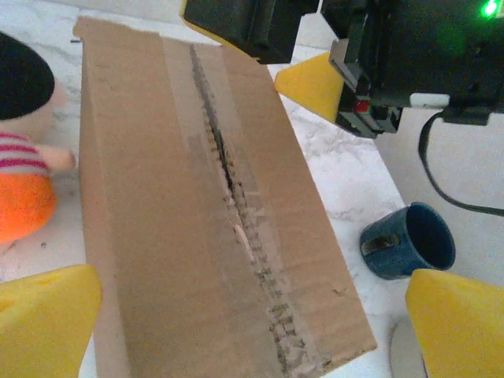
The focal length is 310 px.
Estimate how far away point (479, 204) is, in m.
0.491
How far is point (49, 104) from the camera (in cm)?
26.2
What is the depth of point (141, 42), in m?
0.197
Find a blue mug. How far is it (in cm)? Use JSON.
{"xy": [428, 238], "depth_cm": 42.0}
